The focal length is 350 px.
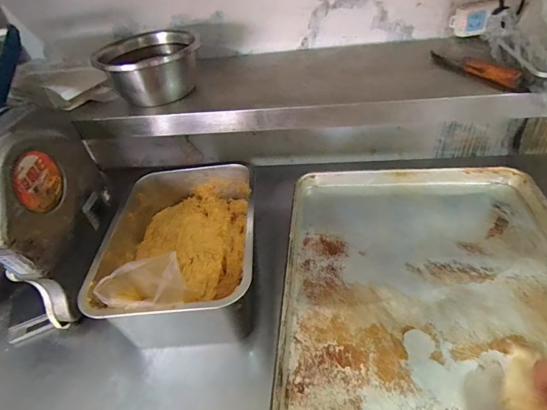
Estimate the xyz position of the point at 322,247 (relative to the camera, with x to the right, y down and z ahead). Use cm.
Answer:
(8.0, 6.9, 58.1)

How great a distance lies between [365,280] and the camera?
52.6 cm

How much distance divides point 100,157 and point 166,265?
819 millimetres

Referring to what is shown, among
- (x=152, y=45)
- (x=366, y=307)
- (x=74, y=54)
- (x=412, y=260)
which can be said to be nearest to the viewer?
(x=366, y=307)

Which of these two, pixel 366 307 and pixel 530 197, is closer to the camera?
pixel 366 307

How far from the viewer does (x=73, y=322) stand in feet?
2.117

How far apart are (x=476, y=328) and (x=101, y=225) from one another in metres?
0.665

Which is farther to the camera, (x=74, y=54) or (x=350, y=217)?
(x=74, y=54)

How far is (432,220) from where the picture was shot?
59.7cm

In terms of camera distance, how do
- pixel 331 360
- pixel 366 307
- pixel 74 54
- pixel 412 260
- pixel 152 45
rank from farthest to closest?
pixel 74 54 → pixel 152 45 → pixel 412 260 → pixel 366 307 → pixel 331 360

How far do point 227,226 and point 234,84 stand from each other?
0.972 ft

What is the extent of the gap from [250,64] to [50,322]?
638 millimetres

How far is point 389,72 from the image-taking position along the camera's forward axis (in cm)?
66.3

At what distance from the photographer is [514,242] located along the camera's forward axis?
0.542m

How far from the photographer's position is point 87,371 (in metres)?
0.640

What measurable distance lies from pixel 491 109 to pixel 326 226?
0.580 meters

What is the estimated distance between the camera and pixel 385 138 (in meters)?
0.954

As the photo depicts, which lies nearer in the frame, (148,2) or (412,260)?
(412,260)

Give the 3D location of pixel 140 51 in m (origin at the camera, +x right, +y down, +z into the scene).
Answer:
(-0.274, -0.318, 0.733)

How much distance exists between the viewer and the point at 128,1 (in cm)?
77.8

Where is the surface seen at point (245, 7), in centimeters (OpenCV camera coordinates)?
(-6.3, -44.2, 79.1)

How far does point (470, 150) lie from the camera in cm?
94.2

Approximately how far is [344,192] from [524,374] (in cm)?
39.0
